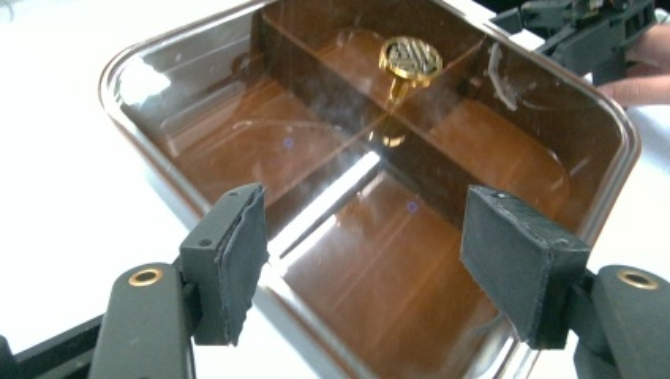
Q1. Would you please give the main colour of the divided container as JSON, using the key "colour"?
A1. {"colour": "brown"}

Q2. At what distance from the camera does the surface at x=490, y=166 appear? I need it in centimetres. Digits only.
A2. 26.1

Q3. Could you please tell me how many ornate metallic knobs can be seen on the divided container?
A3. There is one ornate metallic knob on the container.

Q4. What is the distance between the camera and the surface at x=463, y=281? I need it in centimetres. Digits only.
A4. 20.7

Q5. i need the depth for the small gold knob at x=410, y=59
I need it in centimetres. Digits only.
A5. 17.9

Q6. For the surface at x=267, y=79 and the surface at x=368, y=21, whose distance to the camera is larger?
A6. surface at x=368, y=21

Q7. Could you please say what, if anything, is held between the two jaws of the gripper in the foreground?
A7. The gripper is not holding anything, as its jaws are open.

